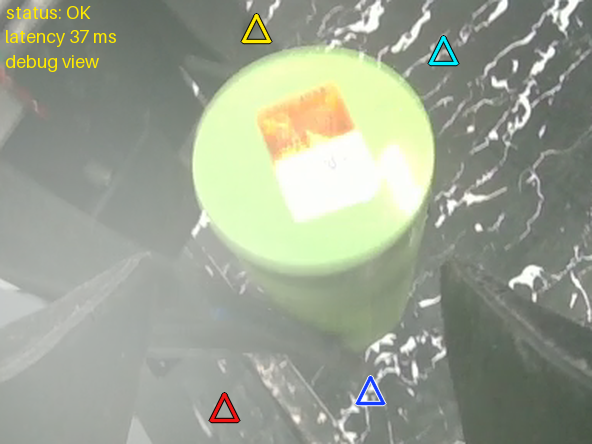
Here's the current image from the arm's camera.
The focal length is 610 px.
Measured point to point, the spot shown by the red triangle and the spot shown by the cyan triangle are 38.9 cm apart.
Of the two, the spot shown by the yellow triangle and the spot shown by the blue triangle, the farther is the spot shown by the blue triangle.
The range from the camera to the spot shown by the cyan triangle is 56.2 cm.
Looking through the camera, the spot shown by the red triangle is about 56.0 cm away.
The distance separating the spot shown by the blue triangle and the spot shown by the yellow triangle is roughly 38.5 cm.
